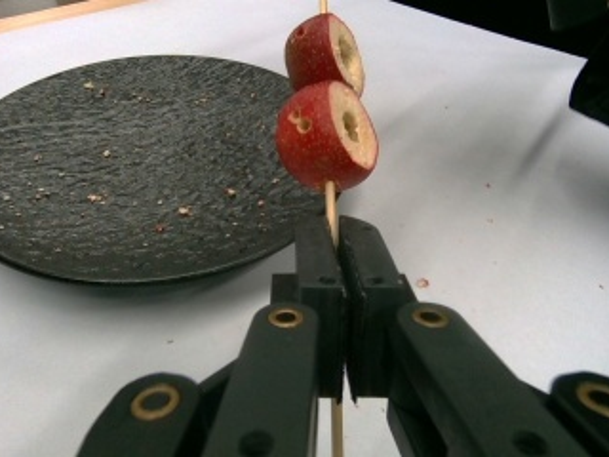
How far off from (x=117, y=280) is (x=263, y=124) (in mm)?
145

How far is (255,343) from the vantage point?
65 mm

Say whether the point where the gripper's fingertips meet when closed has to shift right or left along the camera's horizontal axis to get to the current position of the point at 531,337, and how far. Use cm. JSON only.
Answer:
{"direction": "right", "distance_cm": 9.5}

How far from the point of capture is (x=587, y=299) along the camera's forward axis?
0.666 ft

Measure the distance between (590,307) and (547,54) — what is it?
0.329m

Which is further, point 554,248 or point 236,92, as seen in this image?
point 236,92

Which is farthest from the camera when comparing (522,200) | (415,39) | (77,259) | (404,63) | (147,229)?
(415,39)

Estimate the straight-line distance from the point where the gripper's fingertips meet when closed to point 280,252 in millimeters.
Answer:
94

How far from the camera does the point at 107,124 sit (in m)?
0.251

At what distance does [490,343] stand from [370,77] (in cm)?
25.1

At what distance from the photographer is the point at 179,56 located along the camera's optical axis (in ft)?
0.982

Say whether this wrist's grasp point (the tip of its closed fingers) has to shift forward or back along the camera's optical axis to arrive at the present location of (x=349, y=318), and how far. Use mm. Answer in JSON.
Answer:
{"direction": "back", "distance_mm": 31}

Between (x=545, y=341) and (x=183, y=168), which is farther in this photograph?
(x=183, y=168)

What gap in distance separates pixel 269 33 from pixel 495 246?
301 mm

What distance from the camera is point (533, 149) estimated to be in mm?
297

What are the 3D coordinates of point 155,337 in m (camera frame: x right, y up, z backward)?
(-0.061, -0.045, -0.167)

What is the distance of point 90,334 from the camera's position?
16.5cm

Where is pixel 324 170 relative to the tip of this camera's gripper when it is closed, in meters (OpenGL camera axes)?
(-0.001, 0.021, 0.015)

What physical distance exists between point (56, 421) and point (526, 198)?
0.264m

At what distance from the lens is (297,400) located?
0.174 ft

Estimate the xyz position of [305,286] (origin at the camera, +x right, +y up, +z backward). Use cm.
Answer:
(0.0, -1.1, -7.9)

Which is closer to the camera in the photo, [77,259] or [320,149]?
[320,149]

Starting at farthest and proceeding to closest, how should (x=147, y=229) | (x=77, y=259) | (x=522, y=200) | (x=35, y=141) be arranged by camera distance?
(x=522, y=200) → (x=35, y=141) → (x=147, y=229) → (x=77, y=259)

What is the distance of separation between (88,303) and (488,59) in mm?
404

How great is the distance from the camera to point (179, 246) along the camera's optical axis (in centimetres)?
18.2

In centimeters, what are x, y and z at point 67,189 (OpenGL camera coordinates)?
(-12.1, 2.0, -20.7)

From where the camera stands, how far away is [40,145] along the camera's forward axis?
0.738 ft
